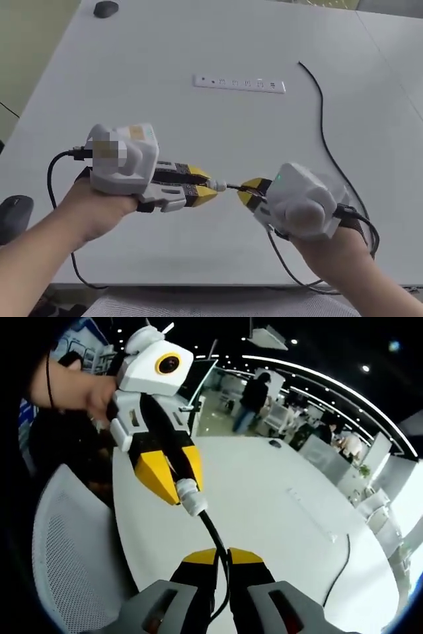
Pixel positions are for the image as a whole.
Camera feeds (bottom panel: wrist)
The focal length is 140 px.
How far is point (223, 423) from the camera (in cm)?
333.8
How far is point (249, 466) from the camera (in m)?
0.58
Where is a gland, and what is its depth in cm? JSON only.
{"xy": [190, 497], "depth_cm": 10.7}
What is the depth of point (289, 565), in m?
0.28
